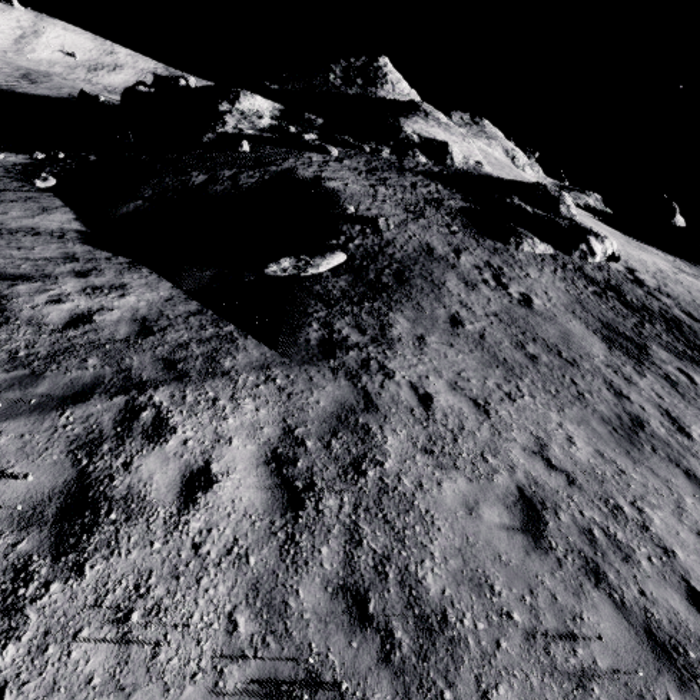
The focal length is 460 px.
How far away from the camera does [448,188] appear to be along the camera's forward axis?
84.5 feet

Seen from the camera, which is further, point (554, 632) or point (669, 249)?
point (669, 249)

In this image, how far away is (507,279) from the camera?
15.6 m

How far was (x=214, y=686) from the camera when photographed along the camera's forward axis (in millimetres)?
3578

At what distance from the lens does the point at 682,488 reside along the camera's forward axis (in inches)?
304

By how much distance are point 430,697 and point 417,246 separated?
1386cm

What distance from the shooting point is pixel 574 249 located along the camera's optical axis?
67.8ft

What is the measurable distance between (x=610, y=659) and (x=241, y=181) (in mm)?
19190

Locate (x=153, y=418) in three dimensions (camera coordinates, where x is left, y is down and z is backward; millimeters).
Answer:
(2367, 806, -5473)

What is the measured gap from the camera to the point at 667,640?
500 cm

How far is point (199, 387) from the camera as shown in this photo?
20.4 feet

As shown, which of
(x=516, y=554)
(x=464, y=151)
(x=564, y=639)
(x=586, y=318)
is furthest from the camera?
(x=464, y=151)

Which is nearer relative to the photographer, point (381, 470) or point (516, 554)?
point (516, 554)

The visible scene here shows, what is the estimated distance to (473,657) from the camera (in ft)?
14.1

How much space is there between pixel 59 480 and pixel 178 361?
264 cm

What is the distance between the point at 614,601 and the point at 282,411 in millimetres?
4357

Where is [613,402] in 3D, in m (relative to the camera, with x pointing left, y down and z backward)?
(-5.39, 1.04, -9.78)

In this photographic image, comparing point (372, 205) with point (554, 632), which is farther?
point (372, 205)

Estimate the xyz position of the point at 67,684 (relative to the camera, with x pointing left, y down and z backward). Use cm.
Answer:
(196, 230, -325)

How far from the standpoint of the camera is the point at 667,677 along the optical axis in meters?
4.62

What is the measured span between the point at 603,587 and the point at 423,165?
27.7m

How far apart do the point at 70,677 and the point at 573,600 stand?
463 centimetres

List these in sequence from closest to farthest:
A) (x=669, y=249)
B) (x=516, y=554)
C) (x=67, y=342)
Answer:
(x=516, y=554) < (x=67, y=342) < (x=669, y=249)
